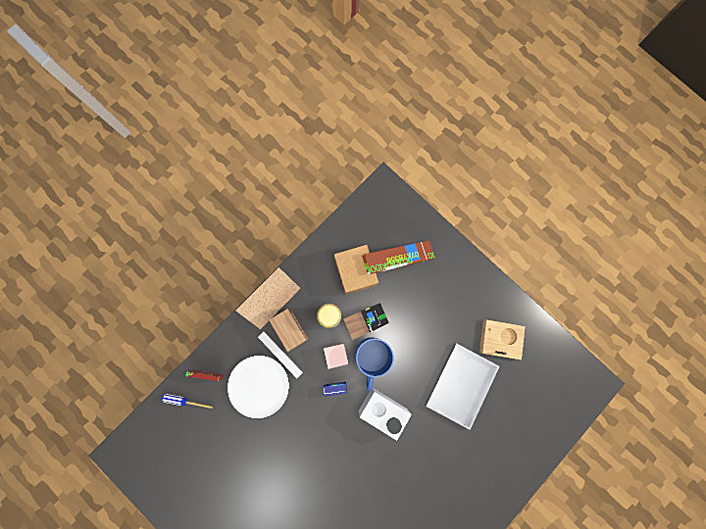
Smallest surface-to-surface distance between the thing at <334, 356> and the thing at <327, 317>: 44 mm
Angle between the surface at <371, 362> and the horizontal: 0 deg
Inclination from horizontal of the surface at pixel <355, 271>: 0 deg
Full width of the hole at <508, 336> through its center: 41 mm
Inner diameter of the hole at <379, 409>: 33 mm
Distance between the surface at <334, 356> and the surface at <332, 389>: 80 mm
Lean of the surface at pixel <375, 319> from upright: 47 deg
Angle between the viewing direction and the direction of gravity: 8 deg
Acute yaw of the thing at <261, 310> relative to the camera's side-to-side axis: 46 deg
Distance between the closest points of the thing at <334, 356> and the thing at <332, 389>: 40 mm
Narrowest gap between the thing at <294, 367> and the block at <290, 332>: 17 mm
